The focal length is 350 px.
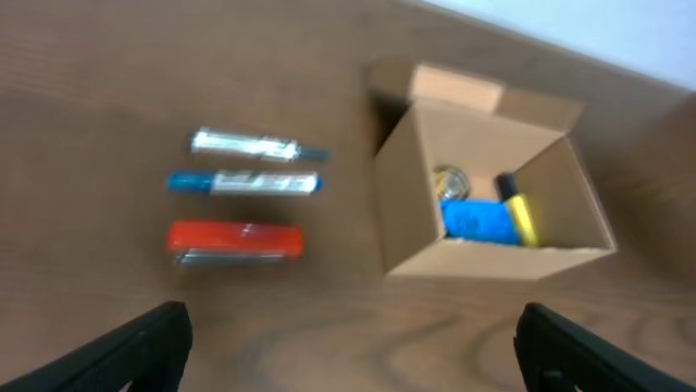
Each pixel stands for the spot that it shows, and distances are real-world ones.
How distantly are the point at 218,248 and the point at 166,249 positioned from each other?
5.1 cm

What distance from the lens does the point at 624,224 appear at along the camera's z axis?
1.664 feet

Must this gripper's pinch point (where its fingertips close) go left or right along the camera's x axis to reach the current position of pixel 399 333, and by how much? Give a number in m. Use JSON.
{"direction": "right", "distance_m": 0.046}

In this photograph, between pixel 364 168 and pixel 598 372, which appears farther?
pixel 364 168

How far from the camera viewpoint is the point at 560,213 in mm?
376

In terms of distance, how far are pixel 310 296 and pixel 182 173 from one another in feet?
0.531

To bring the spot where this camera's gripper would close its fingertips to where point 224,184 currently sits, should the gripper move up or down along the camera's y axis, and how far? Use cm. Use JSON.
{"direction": "up", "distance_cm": 4.5}

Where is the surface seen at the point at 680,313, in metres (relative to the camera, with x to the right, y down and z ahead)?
(0.433, 0.152, 0.459)

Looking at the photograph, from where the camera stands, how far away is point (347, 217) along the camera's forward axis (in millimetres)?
359

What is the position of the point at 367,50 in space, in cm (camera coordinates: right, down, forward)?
(2.3, -20.4, 49.2)

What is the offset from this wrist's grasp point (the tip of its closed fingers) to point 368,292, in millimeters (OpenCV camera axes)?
(18, 55, 235)

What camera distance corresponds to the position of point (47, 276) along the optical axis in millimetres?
254

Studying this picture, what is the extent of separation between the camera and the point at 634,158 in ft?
1.972

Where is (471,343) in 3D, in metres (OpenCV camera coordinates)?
(0.118, 0.142, 0.341)

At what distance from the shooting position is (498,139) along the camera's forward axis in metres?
0.384

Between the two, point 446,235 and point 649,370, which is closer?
point 649,370

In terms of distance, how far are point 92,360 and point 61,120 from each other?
0.336 m

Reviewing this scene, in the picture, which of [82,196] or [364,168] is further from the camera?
[364,168]

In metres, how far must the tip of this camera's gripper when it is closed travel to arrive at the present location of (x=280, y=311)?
0.218

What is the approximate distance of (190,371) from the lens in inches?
10.10

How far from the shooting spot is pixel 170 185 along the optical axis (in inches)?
12.14

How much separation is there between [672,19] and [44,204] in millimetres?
995

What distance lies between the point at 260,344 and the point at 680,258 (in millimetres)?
604

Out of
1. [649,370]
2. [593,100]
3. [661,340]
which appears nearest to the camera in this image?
[649,370]

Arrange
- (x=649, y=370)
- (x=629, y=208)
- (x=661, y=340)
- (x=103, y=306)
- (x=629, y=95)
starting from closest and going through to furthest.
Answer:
1. (x=649, y=370)
2. (x=103, y=306)
3. (x=661, y=340)
4. (x=629, y=208)
5. (x=629, y=95)

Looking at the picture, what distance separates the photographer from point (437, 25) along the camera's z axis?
58.3cm

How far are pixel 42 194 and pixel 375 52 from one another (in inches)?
16.07
